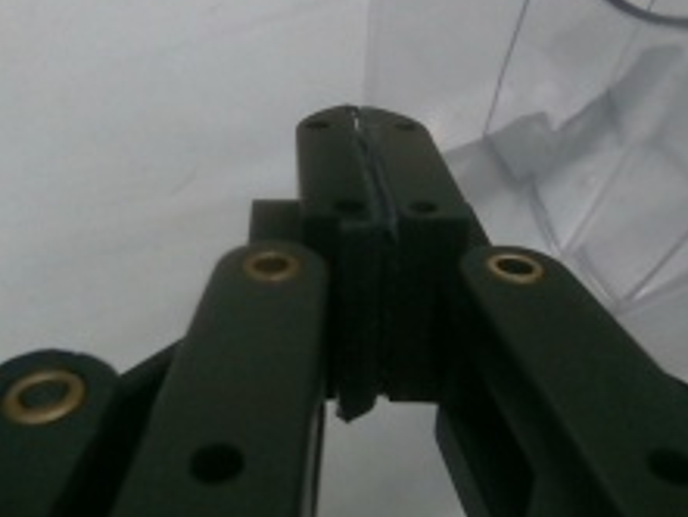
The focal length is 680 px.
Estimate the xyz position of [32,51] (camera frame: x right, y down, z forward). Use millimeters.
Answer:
(-96, -64, 200)

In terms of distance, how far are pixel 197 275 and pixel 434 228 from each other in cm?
8.9

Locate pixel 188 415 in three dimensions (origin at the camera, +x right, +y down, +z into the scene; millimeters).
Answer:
(-14, 14, 59)

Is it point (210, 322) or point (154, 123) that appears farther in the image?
point (154, 123)

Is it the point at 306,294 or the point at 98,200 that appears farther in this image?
the point at 98,200

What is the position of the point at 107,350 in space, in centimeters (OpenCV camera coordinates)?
(-5.4, 2.1, 15.2)

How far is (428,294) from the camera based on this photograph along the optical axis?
90 mm

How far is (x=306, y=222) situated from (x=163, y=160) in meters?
0.102

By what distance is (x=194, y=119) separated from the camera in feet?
0.617

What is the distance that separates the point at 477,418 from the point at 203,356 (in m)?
0.036

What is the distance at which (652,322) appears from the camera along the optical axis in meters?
0.162

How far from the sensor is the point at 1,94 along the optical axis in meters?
0.190

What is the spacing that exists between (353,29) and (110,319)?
11.6cm

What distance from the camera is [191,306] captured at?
0.523 ft

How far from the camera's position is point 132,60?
19.9 centimetres

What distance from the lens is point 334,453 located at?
0.144 metres

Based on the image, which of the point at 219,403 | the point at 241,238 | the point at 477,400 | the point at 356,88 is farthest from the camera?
the point at 356,88

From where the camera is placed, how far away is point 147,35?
20.5cm

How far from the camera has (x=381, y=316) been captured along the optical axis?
0.091 meters

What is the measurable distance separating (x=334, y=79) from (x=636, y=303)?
0.102 m

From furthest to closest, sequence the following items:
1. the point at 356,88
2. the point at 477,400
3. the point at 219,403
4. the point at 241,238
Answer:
the point at 356,88
the point at 241,238
the point at 477,400
the point at 219,403

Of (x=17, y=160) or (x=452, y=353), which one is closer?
(x=452, y=353)

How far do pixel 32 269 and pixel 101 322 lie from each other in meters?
0.024
